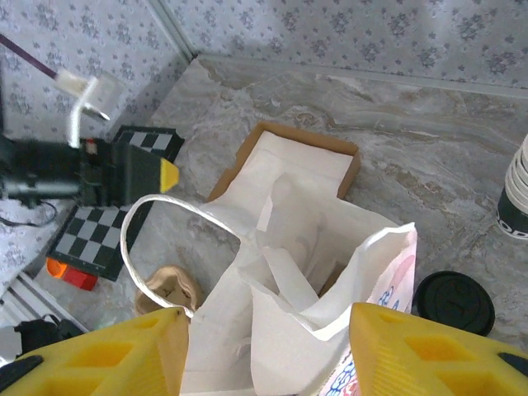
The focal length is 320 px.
Query: Operator question: is the white paper bag at x=308, y=231 to the gripper's left in this view? Write 1 for yes and 0 for no.
Result: 0
